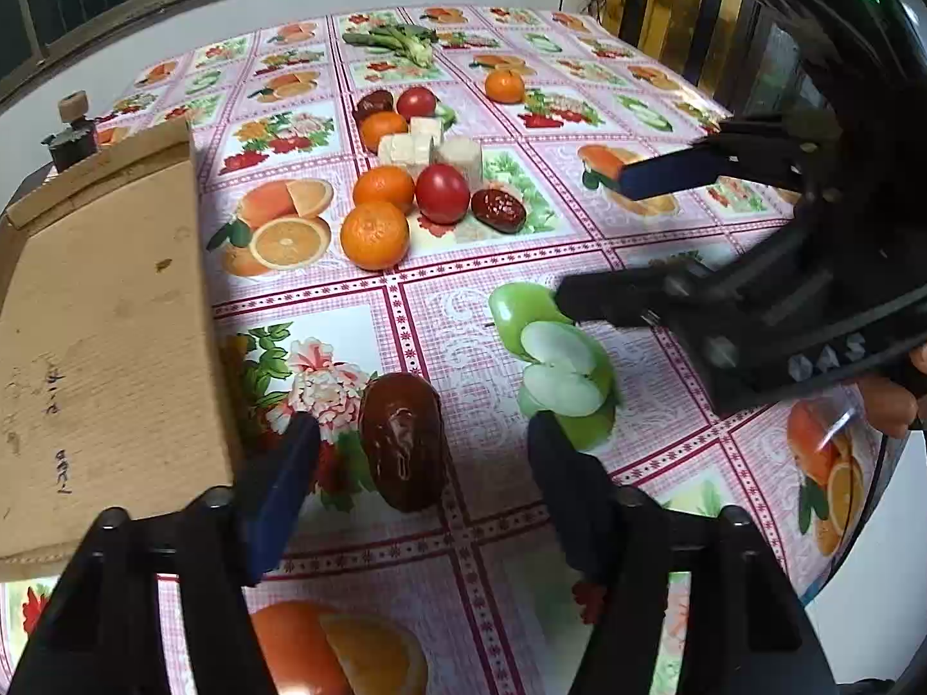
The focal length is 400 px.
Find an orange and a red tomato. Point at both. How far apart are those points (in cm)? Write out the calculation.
Orange: at (376, 234), depth ≈ 18.1 cm
Red tomato: at (443, 194), depth ≈ 20.0 cm
Offset in the image plane ≈ 4.2 cm
Depth offset = 20.0 - 18.1 = 1.9 cm
Straight-line distance = √(offset in the image plane² + depth offset²) = √(4.2² + 1.9²) = 4.6 cm
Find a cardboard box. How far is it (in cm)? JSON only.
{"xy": [105, 426], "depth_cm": 13.4}
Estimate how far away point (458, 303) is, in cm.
18.5
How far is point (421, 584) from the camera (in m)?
0.110
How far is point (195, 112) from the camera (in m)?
0.342
